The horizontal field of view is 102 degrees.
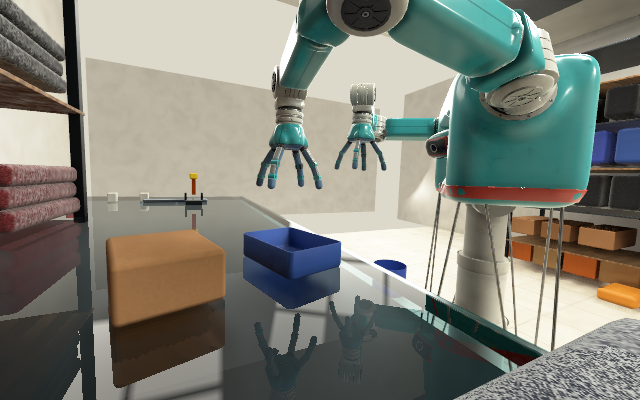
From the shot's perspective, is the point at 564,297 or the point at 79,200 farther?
the point at 564,297

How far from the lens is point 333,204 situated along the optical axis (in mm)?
7827

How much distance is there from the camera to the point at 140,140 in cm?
563.0

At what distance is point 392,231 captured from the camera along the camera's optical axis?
17.582 feet

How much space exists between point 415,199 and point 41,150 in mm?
6573

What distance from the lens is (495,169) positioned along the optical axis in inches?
20.49

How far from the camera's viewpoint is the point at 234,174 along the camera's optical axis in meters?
6.53

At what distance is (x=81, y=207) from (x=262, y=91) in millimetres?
6254

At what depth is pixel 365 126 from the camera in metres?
0.76

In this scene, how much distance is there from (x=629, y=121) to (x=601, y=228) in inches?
43.82

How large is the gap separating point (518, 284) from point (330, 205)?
537.2 cm

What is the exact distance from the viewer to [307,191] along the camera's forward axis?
7423mm

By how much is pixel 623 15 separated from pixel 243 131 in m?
6.58

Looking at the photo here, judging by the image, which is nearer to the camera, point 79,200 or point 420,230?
point 79,200

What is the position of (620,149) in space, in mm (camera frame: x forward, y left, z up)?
(2534, -2920, 491)

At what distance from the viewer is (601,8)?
10.193ft

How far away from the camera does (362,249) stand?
154.91 inches

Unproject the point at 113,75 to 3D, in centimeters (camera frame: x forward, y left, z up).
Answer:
(533.0, 422.1, 254.5)

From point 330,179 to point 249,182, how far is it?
2351 mm

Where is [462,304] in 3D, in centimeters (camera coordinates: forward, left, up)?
(71.9, -39.3, -28.8)

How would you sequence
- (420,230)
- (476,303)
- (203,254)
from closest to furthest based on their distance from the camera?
(203,254) → (476,303) → (420,230)

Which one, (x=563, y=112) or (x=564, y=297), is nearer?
(x=563, y=112)

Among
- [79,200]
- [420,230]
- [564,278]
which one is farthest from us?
[420,230]
